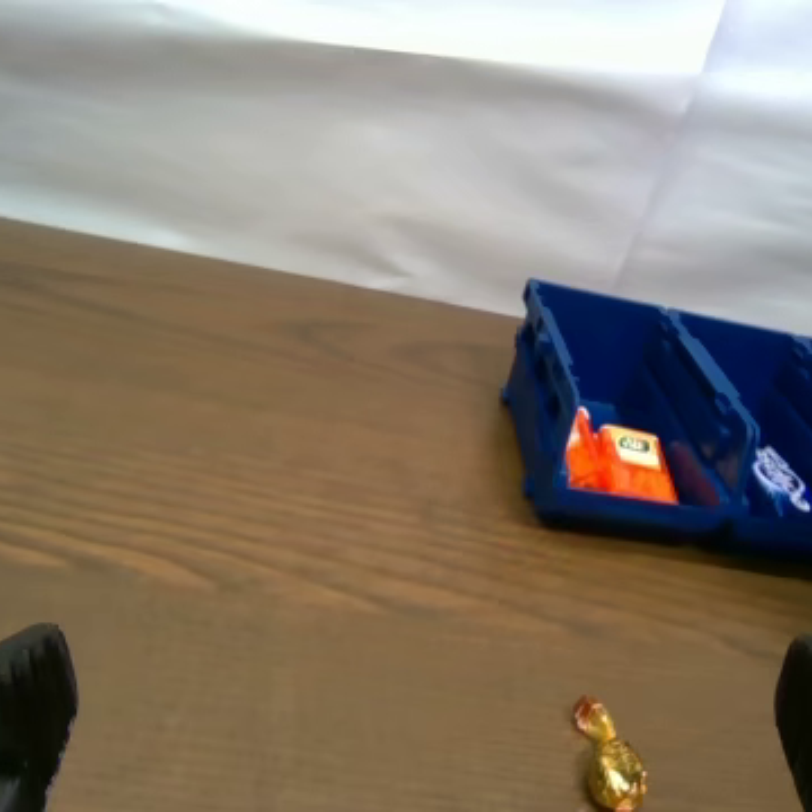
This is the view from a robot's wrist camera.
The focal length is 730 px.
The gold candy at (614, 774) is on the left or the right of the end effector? I'm going with right.
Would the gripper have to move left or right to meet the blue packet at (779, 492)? Confirmed: right.
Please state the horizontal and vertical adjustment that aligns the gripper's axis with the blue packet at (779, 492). It's 18.9 cm right and 15.2 cm down.
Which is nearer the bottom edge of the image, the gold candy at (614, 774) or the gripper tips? The gold candy at (614, 774) is nearer the bottom of the image than the gripper tips.
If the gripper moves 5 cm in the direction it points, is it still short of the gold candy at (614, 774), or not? yes
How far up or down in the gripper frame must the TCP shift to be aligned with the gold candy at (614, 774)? The gripper should go 16.5 cm down.
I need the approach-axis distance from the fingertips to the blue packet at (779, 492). That'd be 28.8 cm.
